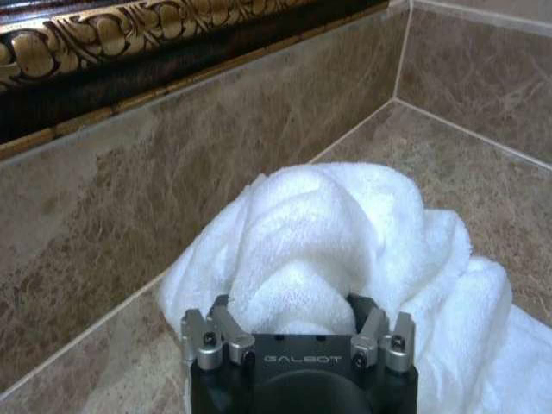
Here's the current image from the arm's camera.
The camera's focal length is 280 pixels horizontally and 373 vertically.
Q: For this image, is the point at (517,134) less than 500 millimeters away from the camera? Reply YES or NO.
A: YES.
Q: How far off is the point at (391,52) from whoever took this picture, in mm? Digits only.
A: 410
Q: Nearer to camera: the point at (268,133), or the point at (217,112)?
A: point at (217,112)
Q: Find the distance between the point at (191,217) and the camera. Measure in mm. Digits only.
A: 278
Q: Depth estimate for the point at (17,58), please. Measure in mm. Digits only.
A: 130
